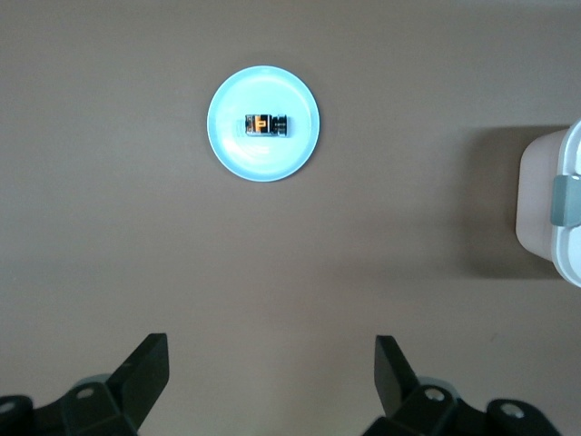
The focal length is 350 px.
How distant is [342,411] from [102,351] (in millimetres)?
466

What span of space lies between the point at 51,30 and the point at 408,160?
64.3 cm

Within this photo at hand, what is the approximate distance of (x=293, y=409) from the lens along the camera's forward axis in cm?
65.6

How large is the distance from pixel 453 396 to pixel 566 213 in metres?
0.453

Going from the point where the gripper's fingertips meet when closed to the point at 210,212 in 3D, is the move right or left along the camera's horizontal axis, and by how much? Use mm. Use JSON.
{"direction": "left", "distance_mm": 135}

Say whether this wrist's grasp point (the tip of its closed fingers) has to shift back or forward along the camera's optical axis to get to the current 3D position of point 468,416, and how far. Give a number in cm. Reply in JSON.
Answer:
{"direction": "back", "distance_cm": 6.3}

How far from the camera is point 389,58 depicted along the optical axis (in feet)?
1.877

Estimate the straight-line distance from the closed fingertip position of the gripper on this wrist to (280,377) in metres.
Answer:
0.534

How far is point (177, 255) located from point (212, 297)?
98 mm

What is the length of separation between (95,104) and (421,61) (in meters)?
0.554

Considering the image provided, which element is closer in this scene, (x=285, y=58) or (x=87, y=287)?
(x=285, y=58)

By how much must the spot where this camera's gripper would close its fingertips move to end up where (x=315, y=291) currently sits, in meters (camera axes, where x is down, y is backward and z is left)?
(0.061, -0.461, -0.049)

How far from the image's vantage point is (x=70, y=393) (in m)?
0.106

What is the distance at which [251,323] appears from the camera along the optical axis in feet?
2.094

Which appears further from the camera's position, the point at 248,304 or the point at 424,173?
the point at 248,304

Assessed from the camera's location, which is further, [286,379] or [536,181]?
[286,379]

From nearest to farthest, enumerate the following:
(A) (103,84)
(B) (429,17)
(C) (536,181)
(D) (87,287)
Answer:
(C) (536,181), (B) (429,17), (A) (103,84), (D) (87,287)

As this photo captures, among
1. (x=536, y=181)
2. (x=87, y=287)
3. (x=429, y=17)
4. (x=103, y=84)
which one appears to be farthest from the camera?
(x=87, y=287)

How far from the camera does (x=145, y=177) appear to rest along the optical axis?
2.015ft

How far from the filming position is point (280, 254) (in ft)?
2.035

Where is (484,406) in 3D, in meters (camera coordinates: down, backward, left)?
(0.337, -0.637, -0.349)

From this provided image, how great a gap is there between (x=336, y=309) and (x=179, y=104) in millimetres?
449

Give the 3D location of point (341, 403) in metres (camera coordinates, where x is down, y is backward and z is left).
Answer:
(0.338, -0.650, -0.090)

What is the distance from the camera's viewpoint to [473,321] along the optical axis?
0.619 m

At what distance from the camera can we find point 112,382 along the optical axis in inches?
4.61

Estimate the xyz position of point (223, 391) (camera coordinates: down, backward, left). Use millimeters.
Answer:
(318, -658, 131)

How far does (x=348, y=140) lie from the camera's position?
23.28 inches
